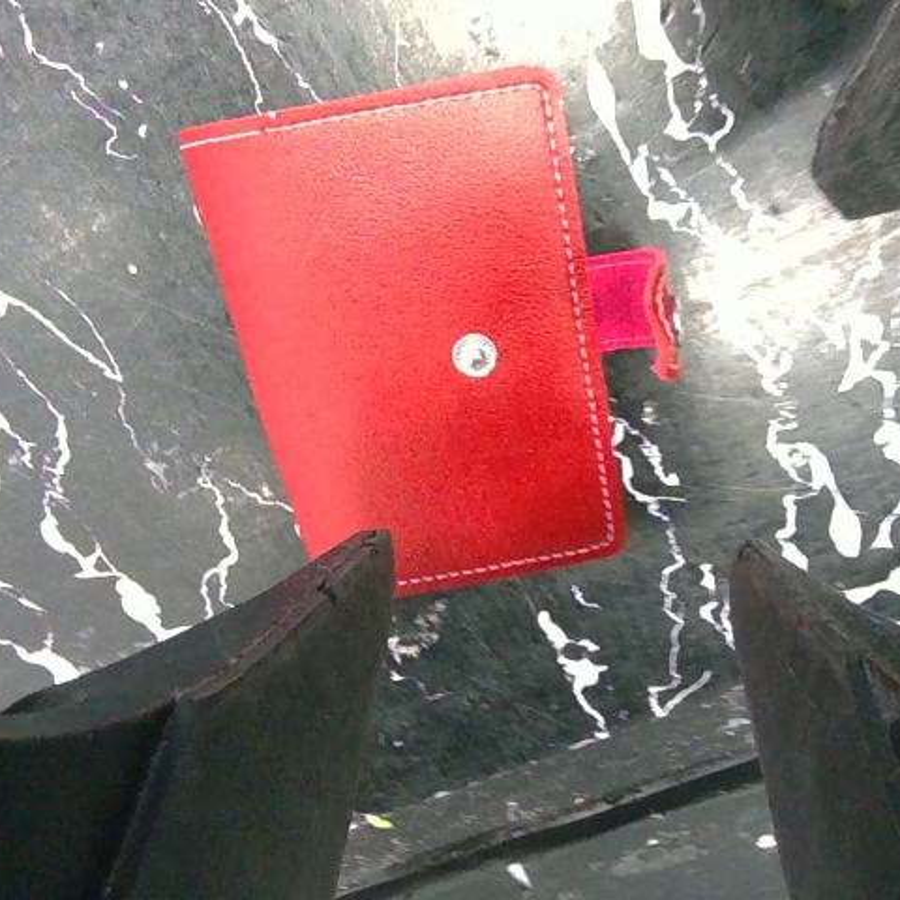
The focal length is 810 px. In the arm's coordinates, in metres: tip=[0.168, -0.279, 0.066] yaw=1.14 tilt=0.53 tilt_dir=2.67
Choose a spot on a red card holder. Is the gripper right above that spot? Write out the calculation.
Red card holder: at (389, 201)
Spot straight below the gripper: (556, 491)
Gap right in the picture ≈ -0.032 m
Gap up in the picture ≈ 0.061 m
Picture right, in the arm's axes = (cos(yaw), sin(yaw)) = (cos(1.14), sin(1.14)) = (0.418, 0.909)
Picture up, in the arm's axes = (-sin(yaw), cos(yaw)) = (-0.909, 0.418)
Move = gap right · picture right + gap up · picture up = -0.032 · (0.418, 0.909) + 0.061 · (-0.909, 0.418) = (-0.069, -0.004) m
Goal = tip + move = (0.168, -0.279) + (-0.069, -0.004) = (0.099, -0.283) m
Distance to move = √((-0.069)² + (-0.004)²) = 0.069 m
Lined up (within 0.02 m)? 0.069 ≥ 0.02, so no
